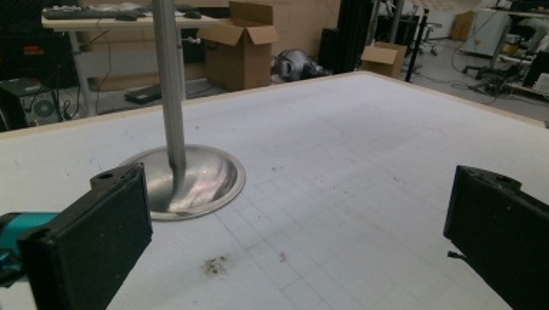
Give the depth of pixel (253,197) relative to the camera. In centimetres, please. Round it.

Depth: 33 centimetres.

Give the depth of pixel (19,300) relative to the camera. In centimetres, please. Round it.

Depth: 21 centimetres.

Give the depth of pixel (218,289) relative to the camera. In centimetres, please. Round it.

Depth: 23 centimetres.

